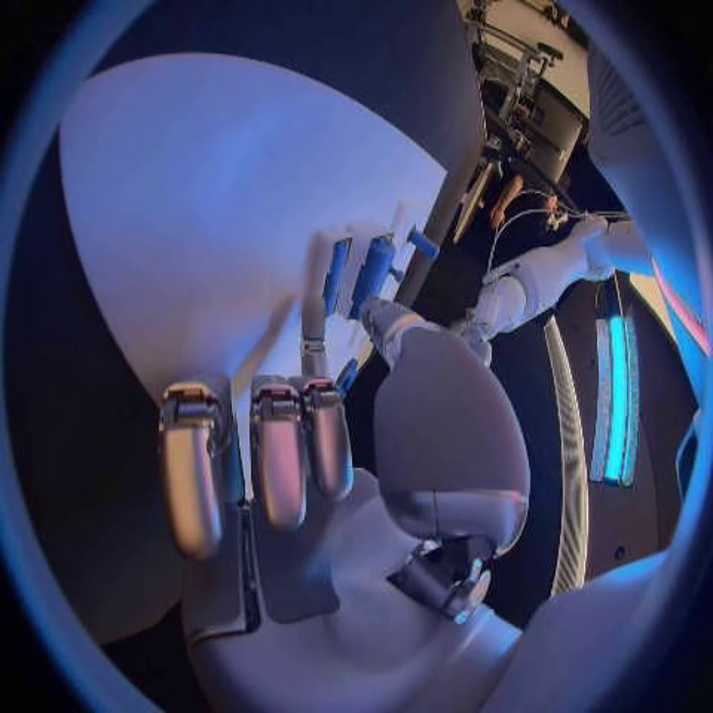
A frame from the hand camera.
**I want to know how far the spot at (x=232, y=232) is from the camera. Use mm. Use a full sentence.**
The spot at (x=232, y=232) sits 70 mm from the camera.

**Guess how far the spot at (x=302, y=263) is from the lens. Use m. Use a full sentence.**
From the viewpoint of this photo, the spot at (x=302, y=263) is 0.12 m away.

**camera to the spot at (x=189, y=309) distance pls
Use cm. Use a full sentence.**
From the viewpoint of this photo, the spot at (x=189, y=309) is 7 cm away.

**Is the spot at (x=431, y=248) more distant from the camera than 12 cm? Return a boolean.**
True

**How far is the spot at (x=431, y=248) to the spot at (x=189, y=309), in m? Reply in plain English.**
Straight-line distance, the spot at (x=431, y=248) to the spot at (x=189, y=309): 0.24 m.

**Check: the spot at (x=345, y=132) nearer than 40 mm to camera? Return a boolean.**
False

